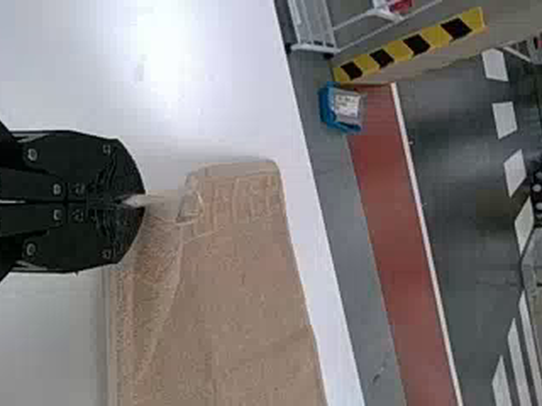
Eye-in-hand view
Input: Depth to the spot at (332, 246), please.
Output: ~6.4 feet.
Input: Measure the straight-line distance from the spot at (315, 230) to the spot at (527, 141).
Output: ~30.3 feet.
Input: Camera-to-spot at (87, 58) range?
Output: ~1.1 feet.
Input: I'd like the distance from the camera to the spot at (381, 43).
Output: ~6.4 feet.
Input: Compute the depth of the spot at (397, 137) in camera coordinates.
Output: ~9.2 feet.
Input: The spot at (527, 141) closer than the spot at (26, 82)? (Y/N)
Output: N.
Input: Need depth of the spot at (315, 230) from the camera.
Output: ~1.7 feet.
